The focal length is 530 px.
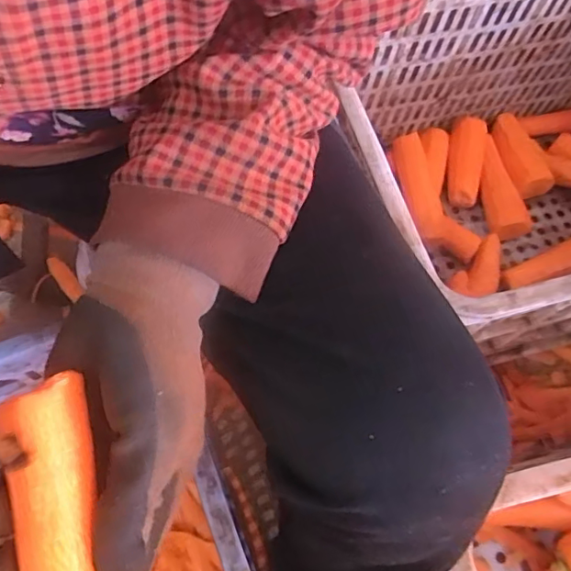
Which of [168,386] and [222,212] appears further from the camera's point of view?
[222,212]

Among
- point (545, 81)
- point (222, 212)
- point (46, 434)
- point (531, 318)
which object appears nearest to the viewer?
point (46, 434)

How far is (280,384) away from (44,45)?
183 mm

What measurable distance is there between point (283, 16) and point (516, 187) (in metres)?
0.554

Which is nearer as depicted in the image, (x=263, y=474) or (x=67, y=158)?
(x=67, y=158)

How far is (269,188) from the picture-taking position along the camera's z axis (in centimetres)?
27.0

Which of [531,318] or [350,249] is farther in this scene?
[531,318]

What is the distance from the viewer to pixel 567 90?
2.499 ft

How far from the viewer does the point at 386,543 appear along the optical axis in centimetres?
26.5

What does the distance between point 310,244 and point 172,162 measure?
0.261 feet

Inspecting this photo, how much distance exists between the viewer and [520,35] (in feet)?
2.040

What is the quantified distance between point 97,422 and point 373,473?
121 mm

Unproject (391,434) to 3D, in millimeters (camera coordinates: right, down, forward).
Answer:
(43, 61, 228)

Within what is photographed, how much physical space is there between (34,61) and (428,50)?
504 millimetres

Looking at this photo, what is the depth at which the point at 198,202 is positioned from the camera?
251 millimetres

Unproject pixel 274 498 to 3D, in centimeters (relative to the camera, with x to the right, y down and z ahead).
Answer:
(-1.5, 23.5, 61.7)

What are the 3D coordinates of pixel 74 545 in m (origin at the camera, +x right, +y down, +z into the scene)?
(-0.085, 0.103, 0.218)

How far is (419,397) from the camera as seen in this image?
22.9 cm

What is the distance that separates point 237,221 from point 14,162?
0.544 ft

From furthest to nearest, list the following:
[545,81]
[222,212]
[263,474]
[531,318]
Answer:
[545,81] > [263,474] > [531,318] > [222,212]

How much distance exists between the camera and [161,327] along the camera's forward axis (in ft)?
0.761

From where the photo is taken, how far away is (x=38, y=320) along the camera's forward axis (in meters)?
0.669

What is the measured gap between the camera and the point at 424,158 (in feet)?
2.335
